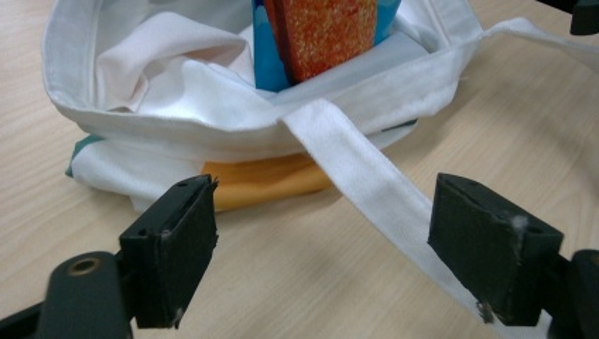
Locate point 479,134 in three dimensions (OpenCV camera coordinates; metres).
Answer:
(0.143, -0.028, 0.243)

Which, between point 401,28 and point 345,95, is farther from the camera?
point 401,28

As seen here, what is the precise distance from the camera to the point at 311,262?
0.558 ft

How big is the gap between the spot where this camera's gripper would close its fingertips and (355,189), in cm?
3.4

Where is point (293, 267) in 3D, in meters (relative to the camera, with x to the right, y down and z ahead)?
(-0.004, 0.053, 0.167)

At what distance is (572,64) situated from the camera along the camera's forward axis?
0.320 m

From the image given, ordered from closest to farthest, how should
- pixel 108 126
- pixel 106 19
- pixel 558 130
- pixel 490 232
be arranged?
1. pixel 490 232
2. pixel 108 126
3. pixel 106 19
4. pixel 558 130

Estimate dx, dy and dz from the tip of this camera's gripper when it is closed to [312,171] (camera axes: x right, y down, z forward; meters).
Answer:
(-0.002, -0.006, 0.071)

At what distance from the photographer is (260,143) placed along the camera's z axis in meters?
0.168

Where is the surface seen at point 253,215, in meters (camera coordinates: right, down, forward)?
(-0.028, 0.027, 0.184)

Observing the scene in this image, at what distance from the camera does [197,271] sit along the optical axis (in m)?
0.080

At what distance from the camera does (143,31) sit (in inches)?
7.88

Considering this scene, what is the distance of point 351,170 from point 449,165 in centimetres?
11.5

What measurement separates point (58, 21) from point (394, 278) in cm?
22.8

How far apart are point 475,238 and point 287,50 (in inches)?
6.00

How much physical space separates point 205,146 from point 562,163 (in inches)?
10.29

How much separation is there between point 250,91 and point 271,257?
4.03 inches

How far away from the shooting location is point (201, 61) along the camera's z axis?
0.210m

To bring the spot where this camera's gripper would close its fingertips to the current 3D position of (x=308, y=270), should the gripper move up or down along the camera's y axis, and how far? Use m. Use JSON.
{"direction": "down", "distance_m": 0.047}

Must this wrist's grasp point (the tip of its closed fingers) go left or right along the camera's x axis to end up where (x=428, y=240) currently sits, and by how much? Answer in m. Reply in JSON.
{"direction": "right", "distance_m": 0.031}

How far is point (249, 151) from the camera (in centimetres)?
17.4

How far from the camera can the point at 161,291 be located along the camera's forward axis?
0.065 metres

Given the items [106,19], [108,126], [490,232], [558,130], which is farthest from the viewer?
[558,130]

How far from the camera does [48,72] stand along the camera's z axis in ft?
0.491

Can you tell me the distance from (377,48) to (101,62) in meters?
0.183

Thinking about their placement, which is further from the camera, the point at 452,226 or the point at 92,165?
the point at 92,165

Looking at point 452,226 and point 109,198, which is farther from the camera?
point 109,198
